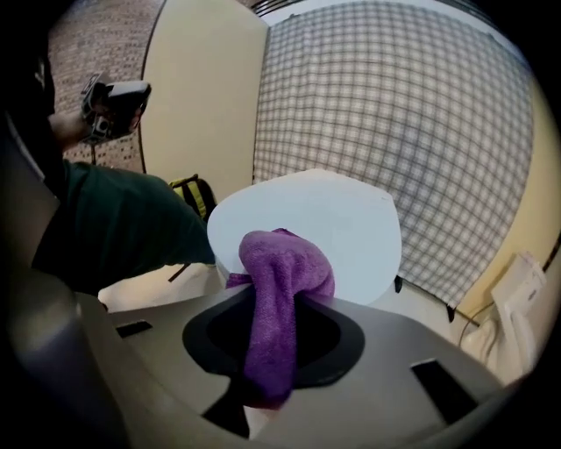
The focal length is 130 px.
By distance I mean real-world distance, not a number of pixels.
Measured point to point, pixel (189, 124) and pixel (378, 302) are 155 centimetres apart.
Pixel (263, 147) lies at roughly 103 centimetres from the camera.
The real-world distance between pixel (263, 147) and pixel (278, 317) is approximately 119 centimetres.
Of pixel (225, 195) and pixel (189, 124), the one in front from the camera's view is pixel (189, 124).
Pixel (278, 317) lies at roughly 9 centimetres from the camera.
The camera is separated from pixel (378, 302) by 61 centimetres.
Straight-line distance, pixel (225, 195) to pixel (179, 275): 70 centimetres.
Seen from the camera, pixel (179, 275) lies at a depth of 62 centimetres.
